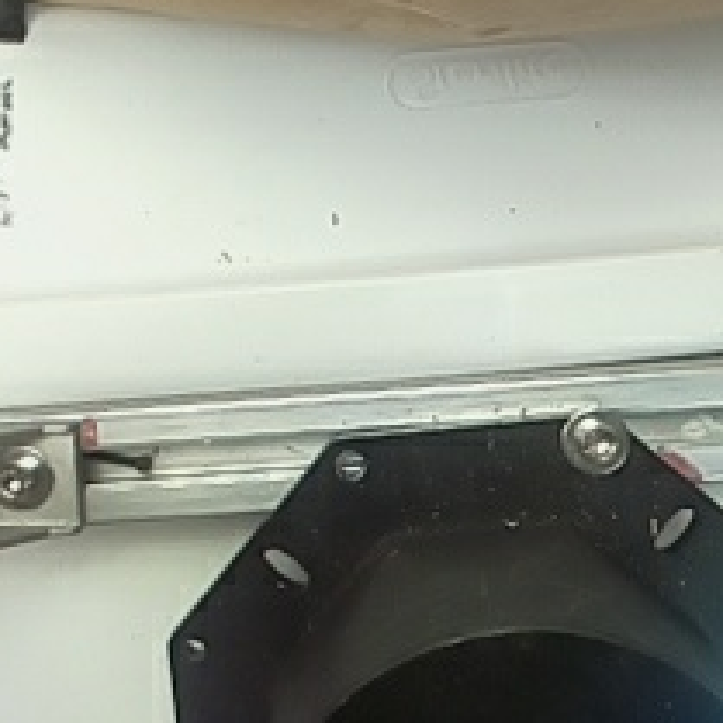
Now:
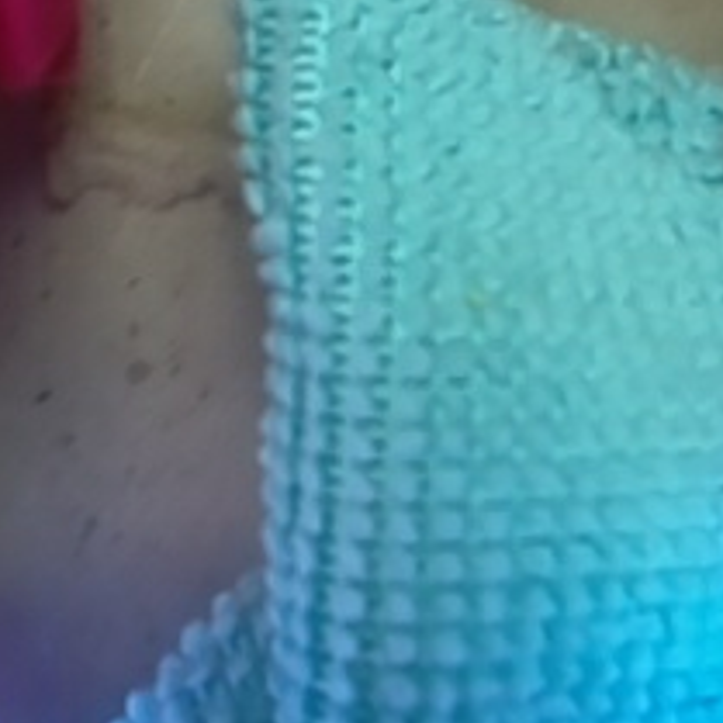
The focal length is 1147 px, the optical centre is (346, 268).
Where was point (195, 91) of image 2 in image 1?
out of view
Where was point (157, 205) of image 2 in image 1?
out of view
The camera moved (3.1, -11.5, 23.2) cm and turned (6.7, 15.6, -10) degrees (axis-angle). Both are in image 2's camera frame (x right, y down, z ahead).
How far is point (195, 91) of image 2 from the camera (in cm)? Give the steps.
Match in image 1: out of view, so can't triangulate
Depth: about 8.3 cm
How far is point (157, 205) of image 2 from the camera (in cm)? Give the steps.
Match in image 1: out of view, so can't triangulate
Depth: about 8.2 cm
